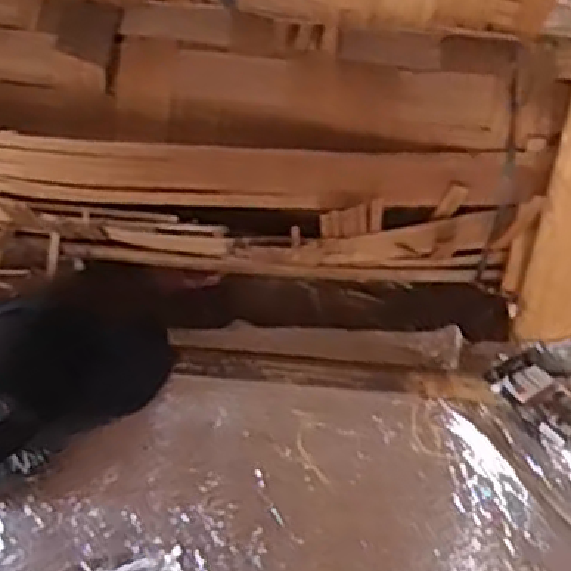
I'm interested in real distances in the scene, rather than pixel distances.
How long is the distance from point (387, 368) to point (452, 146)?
25.5 centimetres

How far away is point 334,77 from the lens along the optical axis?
99.1 centimetres

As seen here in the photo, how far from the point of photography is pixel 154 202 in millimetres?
927

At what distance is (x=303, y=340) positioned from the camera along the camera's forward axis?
3.483 ft

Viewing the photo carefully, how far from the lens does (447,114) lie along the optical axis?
3.309 feet

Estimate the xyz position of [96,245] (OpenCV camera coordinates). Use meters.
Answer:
(-0.211, -0.044, 1.028)

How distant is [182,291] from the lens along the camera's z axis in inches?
43.23

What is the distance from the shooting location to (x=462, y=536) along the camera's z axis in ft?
2.831

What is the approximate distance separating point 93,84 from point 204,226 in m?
0.199

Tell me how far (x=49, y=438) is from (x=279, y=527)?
25.4 cm

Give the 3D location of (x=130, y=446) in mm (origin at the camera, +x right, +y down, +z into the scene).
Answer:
(-158, 164, 930)

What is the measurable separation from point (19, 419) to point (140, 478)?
13.9 cm

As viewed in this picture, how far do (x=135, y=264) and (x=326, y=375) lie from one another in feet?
0.841

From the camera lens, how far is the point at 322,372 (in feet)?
3.347

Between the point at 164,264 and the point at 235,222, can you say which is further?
the point at 164,264

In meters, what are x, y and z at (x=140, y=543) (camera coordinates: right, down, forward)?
(-0.135, 0.242, 0.853)

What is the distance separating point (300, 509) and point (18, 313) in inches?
13.64

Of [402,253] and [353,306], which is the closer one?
[402,253]

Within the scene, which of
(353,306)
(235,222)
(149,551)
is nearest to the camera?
(149,551)

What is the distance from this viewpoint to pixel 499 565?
83.4 cm

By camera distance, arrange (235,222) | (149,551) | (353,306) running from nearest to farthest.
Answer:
1. (149,551)
2. (235,222)
3. (353,306)

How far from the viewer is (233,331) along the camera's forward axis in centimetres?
104.6
